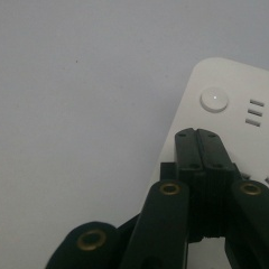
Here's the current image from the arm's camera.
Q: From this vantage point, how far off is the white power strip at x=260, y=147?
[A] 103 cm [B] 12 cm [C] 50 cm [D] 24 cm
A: [B] 12 cm
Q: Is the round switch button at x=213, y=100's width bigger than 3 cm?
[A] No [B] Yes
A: [A] No
